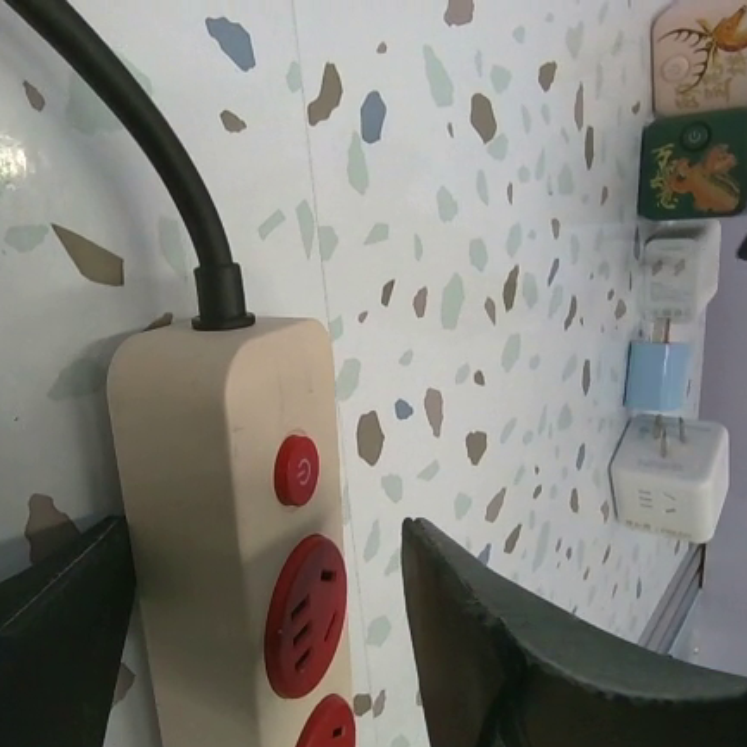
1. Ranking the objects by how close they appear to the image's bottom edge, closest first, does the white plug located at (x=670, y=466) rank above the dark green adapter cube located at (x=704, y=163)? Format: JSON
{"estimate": "yes"}
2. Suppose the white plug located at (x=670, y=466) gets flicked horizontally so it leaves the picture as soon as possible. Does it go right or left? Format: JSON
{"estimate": "right"}
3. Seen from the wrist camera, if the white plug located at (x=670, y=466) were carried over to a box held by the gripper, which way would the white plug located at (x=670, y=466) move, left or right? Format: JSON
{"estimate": "left"}
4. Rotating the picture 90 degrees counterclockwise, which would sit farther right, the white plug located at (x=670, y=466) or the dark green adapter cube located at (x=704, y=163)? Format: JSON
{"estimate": "the white plug"}
